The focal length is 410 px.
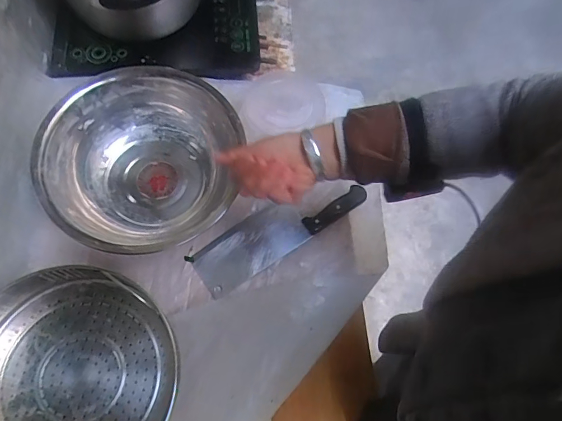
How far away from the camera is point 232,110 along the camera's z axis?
60.5cm

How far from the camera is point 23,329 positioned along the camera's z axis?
486 millimetres

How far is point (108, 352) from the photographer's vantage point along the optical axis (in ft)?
1.593

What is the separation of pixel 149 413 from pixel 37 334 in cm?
16.4

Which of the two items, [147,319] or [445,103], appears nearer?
[445,103]

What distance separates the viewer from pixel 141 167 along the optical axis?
659mm

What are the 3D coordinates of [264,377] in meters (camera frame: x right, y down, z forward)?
(-0.019, 0.195, 0.480)

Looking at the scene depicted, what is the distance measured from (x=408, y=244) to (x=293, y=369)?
1.228m

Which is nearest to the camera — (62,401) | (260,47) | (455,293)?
(455,293)

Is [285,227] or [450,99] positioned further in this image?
[285,227]

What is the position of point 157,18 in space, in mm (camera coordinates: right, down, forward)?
(-209, -324, 690)

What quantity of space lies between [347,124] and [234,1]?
469mm

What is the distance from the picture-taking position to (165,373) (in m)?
0.481

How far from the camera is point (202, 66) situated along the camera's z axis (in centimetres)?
80.2

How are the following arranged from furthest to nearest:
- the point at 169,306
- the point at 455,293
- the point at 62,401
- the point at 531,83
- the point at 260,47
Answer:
the point at 260,47
the point at 169,306
the point at 62,401
the point at 531,83
the point at 455,293

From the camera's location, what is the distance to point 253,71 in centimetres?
75.9

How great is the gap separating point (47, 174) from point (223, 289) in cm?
28.7

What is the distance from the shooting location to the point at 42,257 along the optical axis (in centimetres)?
59.1

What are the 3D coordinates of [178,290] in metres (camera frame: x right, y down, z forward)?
(-0.149, 0.117, 0.598)

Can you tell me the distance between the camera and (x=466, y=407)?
0.840 feet

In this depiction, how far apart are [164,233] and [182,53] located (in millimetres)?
394

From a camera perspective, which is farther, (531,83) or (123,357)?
(123,357)

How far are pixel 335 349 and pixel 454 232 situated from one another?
4.084 feet
